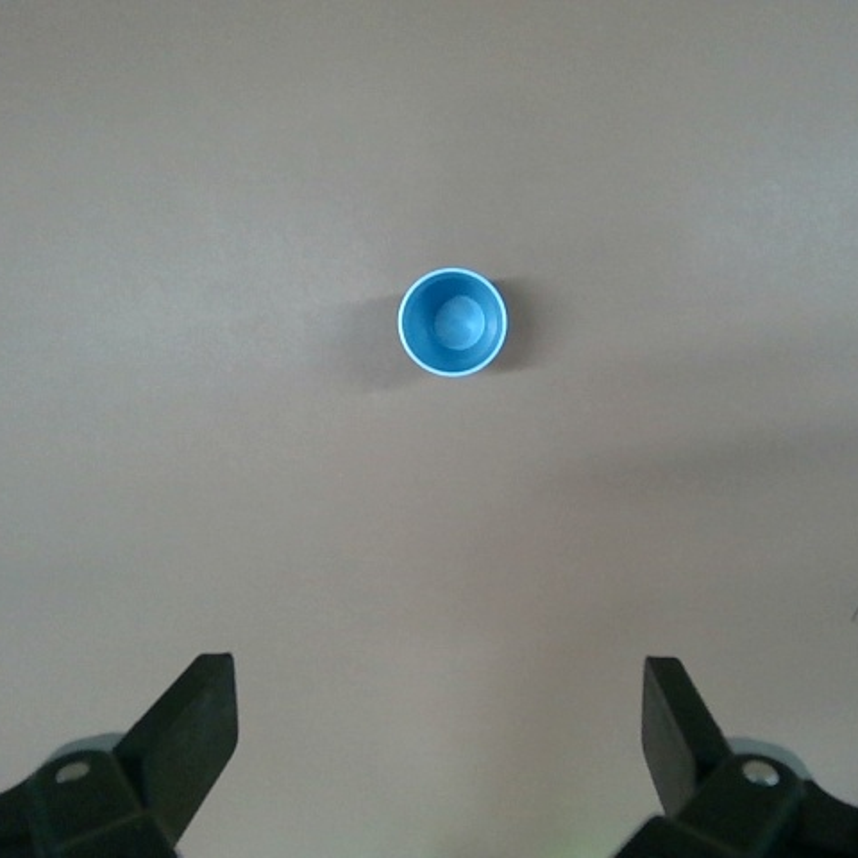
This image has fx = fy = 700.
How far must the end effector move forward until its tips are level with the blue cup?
To be level with the blue cup, the gripper must still advance 42.5 cm.
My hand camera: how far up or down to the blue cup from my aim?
In the wrist camera image, the vertical offset of the blue cup from the gripper's pointing line is 12.8 cm up.
